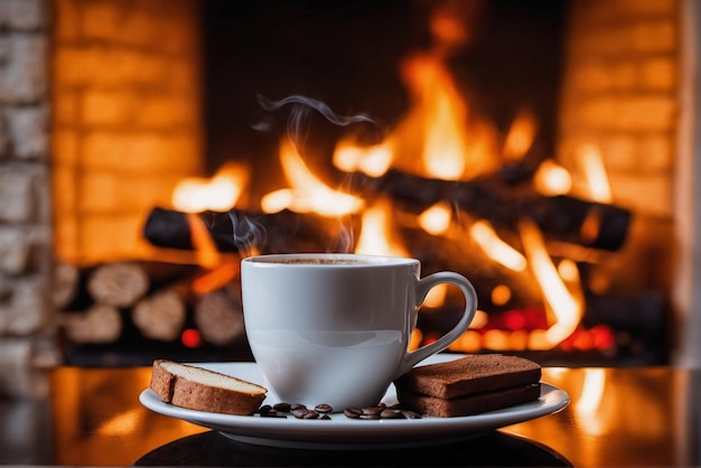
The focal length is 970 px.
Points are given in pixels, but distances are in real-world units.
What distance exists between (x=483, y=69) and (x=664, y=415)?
146cm

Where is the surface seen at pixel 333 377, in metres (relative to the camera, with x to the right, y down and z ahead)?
(-0.01, 0.09, 0.62)

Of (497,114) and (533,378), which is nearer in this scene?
(533,378)

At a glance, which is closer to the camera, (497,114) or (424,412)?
(424,412)

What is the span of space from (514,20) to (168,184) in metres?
0.82

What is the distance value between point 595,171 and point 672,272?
264 mm

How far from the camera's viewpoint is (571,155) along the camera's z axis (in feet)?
6.78

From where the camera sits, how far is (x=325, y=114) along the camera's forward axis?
2.05 meters

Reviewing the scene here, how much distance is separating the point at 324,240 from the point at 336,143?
0.80 ft

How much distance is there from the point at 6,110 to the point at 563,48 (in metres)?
1.15

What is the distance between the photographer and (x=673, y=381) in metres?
0.87

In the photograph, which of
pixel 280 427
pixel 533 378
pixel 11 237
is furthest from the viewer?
pixel 11 237

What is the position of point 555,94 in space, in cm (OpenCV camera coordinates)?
(44, -30, 207)

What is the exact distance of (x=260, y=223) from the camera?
1892 mm

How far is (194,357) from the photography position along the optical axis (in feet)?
6.32

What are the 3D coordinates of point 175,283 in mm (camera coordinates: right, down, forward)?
(-354, 101, 1954)

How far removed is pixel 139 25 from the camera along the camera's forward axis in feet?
6.68

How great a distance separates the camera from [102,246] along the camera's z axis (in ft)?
6.61

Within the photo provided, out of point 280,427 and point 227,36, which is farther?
point 227,36

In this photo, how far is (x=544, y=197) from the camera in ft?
6.47

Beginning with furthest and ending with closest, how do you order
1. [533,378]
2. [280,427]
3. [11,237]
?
[11,237]
[533,378]
[280,427]

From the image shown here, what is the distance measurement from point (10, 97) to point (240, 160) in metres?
0.47

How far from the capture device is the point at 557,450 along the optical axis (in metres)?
0.57
